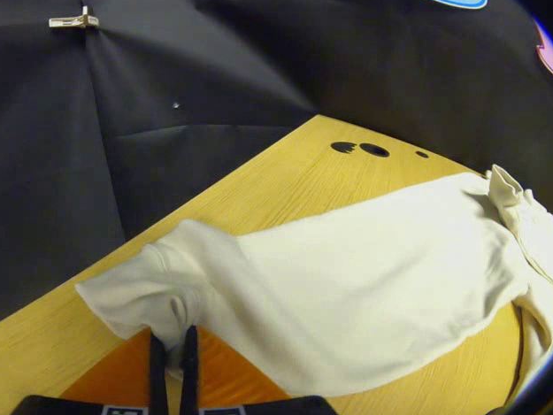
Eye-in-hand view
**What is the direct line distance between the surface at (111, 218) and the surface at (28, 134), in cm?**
The direct distance between the surface at (111, 218) and the surface at (28, 134) works out to 30 centimetres.

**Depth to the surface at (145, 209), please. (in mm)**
In camera coordinates, the surface at (145, 209) has a depth of 630 millimetres.

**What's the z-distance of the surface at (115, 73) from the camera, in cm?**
The range from the camera to the surface at (115, 73) is 43 centimetres.

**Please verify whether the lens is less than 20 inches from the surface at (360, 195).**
yes

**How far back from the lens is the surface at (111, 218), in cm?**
The estimated depth of the surface at (111, 218) from the camera is 57 centimetres.

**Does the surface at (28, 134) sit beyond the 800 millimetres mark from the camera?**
no

